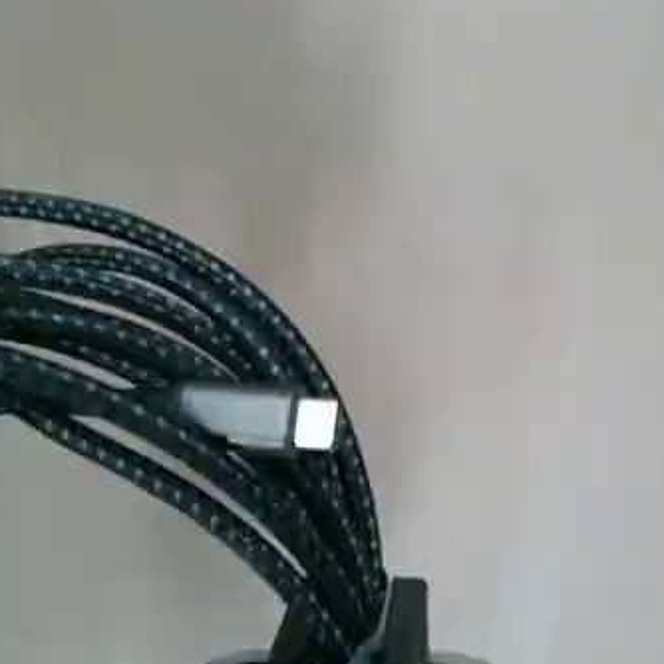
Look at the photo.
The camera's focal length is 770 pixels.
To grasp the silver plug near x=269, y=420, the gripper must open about 11 mm.
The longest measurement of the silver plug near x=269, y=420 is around 26 mm.
